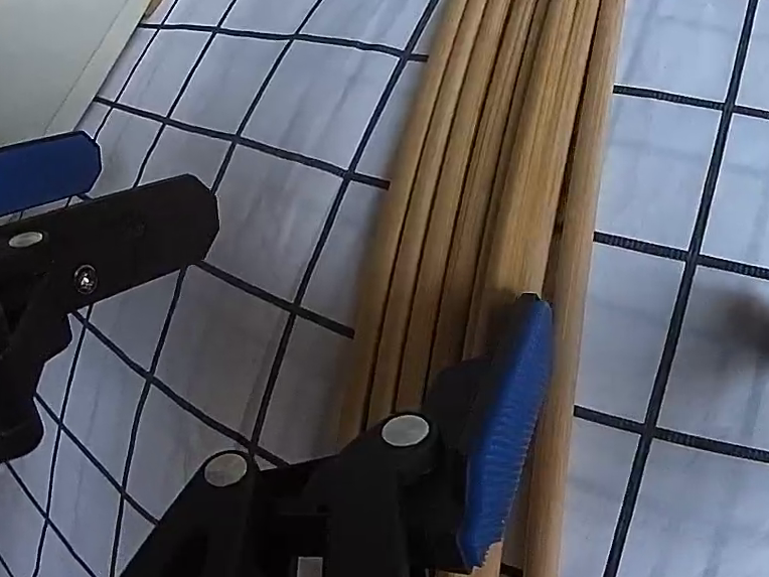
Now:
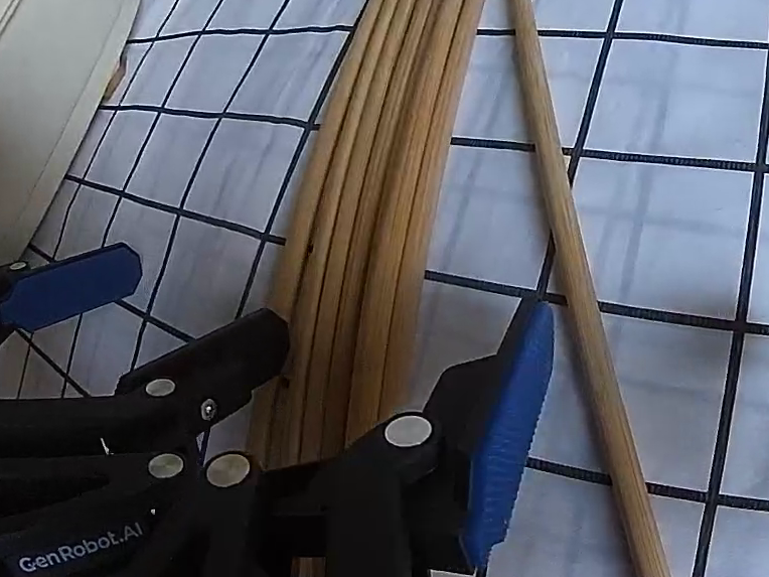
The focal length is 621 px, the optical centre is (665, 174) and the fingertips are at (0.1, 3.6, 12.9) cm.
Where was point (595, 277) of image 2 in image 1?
[753, 242]
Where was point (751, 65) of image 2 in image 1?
out of view
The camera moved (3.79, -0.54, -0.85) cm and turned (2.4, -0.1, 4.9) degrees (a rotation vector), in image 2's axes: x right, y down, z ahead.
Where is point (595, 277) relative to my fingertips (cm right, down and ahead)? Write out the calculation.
Match in image 1: (753, 242)
Lens distortion: small
With the camera's turn undone = (753, 242) rotated by (-2.4, 0.1, -4.9) degrees = (761, 261)
Disparity in x = 761 - 595 = 166 px
Pixels from centre = 761 - 665 = 96 px
Depth = (focal length · move right - pixels from centre · move ahead) / disparity = (621 · 3.79 - 96 · (-0.85)) / 166 = (2353.59 - (-81.6)) / 166 = 2435.19 / 166 = 14.7 cm
Right of the camera = (x - centre x) · depth / focal length = (595 - 665) · 14.7 / 621 = -1.7 cm
Down from the camera = (y - centre y) · depth / focal length = (277 - 174) · 14.7 / 621 = 2.4 cm
From the fingertips = (right, down, depth) - fingertips = (-1.7, 2.4, 14.7) - (0.1, 3.6, 12.9) = (-1.8, -1.2, 1.8) cm
Between the fingers? no
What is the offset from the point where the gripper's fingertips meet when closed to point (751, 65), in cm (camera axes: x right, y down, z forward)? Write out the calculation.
Match in image 1: out of view, so can't triangulate
Depth by eye ≈ 16.7 cm
Right of the camera = (x - centre x) · depth / focal length = (751 - 665) · 16.7 / 621 = 2.3 cm
Down from the camera = (y - centre y) · depth / focal length = (65 - 174) · 16.7 / 621 = -2.9 cm
From the fingertips = (right, down, depth) - fingertips = (2.3, -2.9, 16.7) - (0.1, 3.6, 12.9) = (2.2, -6.5, 3.8) cm
Between the fingers? no
